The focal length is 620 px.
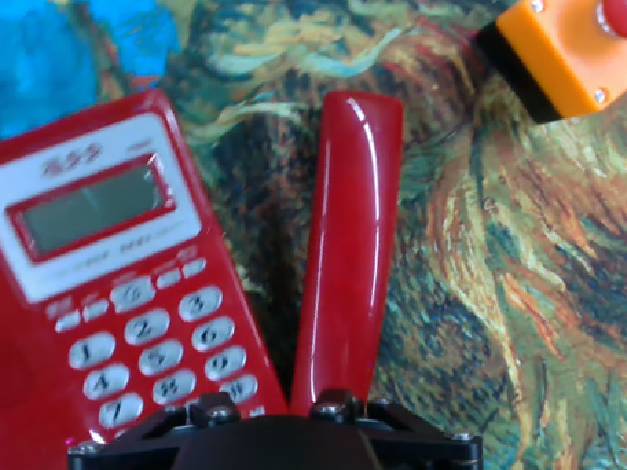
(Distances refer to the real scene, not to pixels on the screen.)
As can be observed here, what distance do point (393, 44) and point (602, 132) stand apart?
0.146 m

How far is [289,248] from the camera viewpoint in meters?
0.374

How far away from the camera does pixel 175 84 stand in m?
0.363

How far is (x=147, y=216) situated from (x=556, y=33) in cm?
23.1

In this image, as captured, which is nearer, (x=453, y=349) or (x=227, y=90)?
(x=227, y=90)

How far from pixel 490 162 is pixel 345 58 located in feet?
0.359

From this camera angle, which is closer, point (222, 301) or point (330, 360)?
point (222, 301)

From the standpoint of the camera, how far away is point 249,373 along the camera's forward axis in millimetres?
343

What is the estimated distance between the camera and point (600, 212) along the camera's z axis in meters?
0.406

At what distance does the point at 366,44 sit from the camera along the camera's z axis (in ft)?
1.237

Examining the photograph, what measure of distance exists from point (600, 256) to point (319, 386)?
7.86 inches

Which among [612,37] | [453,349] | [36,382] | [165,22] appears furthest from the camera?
[453,349]

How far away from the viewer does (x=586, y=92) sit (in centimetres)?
33.8

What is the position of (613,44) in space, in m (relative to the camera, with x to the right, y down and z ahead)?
(0.156, -0.099, 0.335)

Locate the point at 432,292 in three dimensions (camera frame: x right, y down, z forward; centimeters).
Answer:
(7.4, 3.6, 39.2)

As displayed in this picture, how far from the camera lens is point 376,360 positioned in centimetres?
38.8

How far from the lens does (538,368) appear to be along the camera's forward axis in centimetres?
40.4

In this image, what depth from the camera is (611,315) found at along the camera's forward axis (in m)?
0.411

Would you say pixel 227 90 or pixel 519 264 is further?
pixel 519 264

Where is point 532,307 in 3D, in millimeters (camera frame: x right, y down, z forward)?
(138, 46, 402)

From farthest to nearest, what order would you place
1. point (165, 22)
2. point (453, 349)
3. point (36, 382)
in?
point (453, 349), point (165, 22), point (36, 382)

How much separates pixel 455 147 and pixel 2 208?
0.258m

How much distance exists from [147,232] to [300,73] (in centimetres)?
13.5
